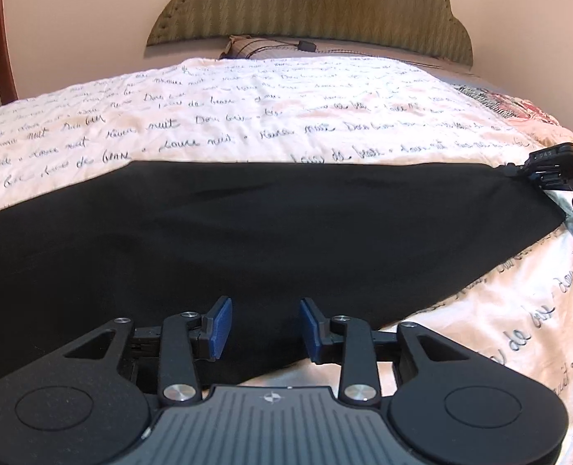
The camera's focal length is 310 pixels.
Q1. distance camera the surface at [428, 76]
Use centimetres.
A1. About 75.5 centimetres.

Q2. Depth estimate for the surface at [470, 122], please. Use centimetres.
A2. It's about 50.7 centimetres away.

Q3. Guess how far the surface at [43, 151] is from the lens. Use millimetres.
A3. Maybe 310 millimetres.

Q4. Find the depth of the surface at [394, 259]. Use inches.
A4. Maybe 8.3 inches.

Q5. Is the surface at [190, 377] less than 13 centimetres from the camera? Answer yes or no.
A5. Yes

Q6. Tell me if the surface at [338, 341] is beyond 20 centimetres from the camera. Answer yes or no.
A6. No

